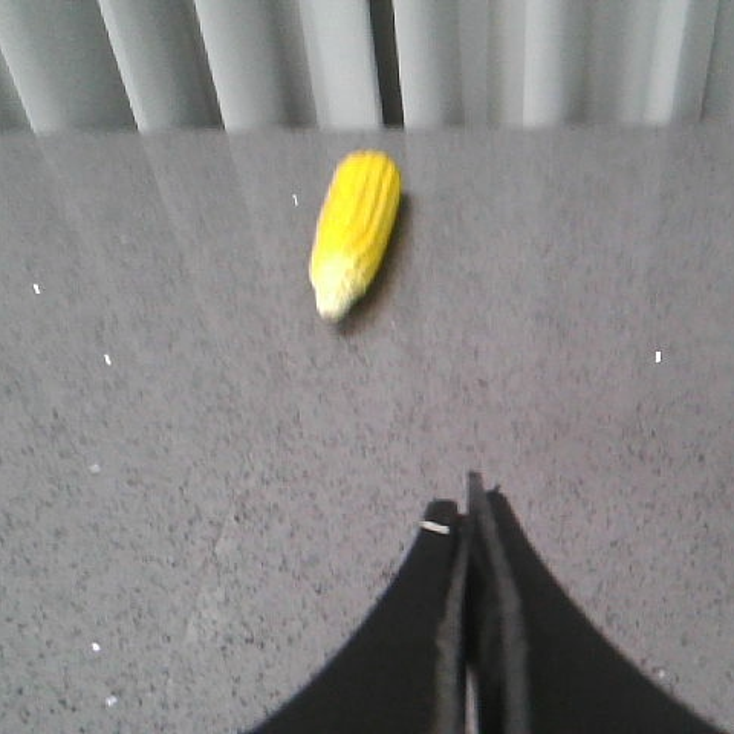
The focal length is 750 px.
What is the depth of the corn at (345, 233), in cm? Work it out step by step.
Actual span ≈ 4.6 cm
Edges: (318, 225), (385, 245)
Span in the image = √((385 - 318)² + (245 - 225)²) = 70 px
Distance from the camera = focal length · actual span / span in the image = 750 · 4.6 / 70 = 49.3 cm
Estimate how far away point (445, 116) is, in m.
0.722
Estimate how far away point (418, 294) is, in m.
0.506
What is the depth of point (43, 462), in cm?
40.0
